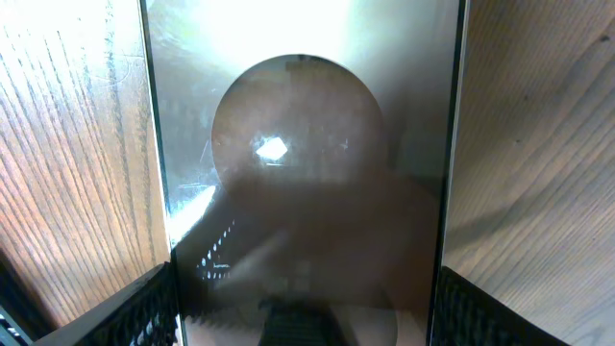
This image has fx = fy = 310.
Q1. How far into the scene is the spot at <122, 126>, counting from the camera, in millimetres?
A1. ~186 mm

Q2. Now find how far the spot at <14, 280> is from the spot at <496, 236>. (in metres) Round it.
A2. ~0.41 m

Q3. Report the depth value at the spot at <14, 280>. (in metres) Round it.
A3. ~0.26 m

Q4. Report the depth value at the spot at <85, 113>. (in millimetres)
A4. ~180 mm

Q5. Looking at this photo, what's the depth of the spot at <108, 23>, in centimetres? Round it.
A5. ~15 cm

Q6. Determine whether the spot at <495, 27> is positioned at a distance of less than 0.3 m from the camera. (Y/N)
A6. Y

